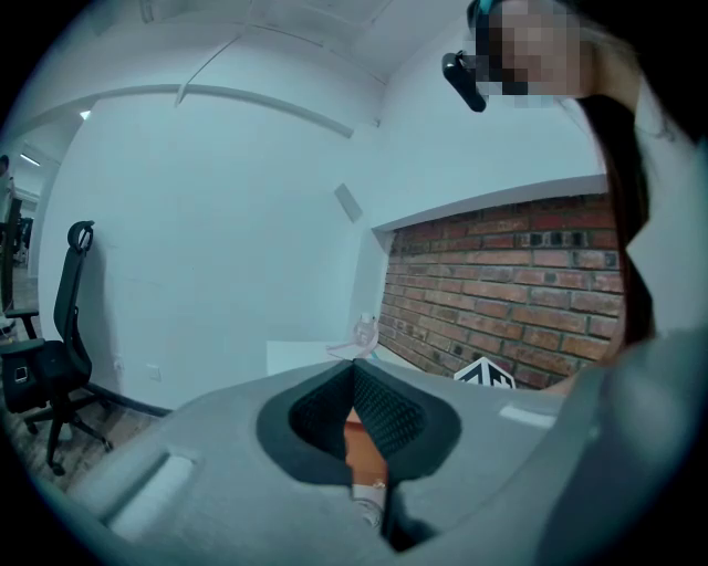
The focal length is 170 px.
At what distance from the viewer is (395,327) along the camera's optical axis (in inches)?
33.89

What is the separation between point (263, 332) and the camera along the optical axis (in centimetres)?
82.4

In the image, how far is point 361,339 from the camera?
2.804ft

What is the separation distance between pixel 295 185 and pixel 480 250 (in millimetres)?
974

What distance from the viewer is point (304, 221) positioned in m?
0.899

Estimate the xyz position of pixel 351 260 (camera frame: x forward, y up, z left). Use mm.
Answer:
(975, 122, 15)

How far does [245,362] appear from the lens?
780 mm

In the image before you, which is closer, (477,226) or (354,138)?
(477,226)

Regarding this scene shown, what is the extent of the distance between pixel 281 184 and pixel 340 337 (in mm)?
955

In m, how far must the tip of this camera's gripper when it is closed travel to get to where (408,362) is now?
0.752

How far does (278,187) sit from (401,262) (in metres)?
0.808

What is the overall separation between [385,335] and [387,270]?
1.273ft

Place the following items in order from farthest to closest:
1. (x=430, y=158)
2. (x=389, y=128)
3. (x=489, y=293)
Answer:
(x=389, y=128) → (x=430, y=158) → (x=489, y=293)

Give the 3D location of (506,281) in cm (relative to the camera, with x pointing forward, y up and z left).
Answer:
(43.8, -0.1, -50.2)

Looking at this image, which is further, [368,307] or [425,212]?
[368,307]

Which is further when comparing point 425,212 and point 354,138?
point 354,138

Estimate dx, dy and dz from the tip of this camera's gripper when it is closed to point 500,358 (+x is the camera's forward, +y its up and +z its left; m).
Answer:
(0.296, -0.198, -0.465)

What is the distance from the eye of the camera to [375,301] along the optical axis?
99.5cm

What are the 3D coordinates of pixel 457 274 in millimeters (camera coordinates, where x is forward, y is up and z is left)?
(608, 25, -416)

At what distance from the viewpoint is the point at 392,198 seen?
801 mm

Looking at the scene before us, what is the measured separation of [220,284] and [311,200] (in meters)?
0.677

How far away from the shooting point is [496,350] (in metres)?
0.425

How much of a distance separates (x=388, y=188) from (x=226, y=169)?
89.6cm

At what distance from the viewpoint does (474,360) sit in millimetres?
482

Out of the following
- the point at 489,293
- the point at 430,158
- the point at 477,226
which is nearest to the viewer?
the point at 489,293

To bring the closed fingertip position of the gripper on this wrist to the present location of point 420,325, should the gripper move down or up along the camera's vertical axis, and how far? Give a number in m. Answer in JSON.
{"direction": "down", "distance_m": 0.151}

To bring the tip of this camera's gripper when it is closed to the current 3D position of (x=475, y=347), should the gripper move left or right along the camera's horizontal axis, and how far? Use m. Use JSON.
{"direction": "right", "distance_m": 0.421}
